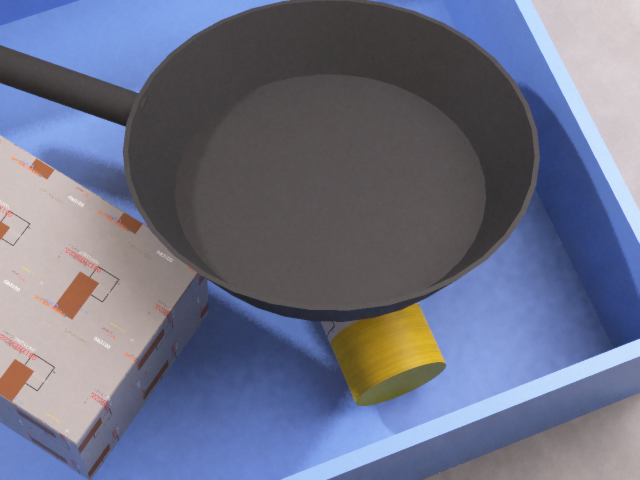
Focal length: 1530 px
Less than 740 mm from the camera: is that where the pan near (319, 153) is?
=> No.
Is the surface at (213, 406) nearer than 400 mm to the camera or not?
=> No.
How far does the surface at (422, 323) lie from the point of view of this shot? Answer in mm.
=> 923 mm.
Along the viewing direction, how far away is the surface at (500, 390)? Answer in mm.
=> 961 mm.
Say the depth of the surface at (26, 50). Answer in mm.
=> 1030 mm.
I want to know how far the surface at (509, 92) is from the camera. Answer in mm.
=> 910 mm.
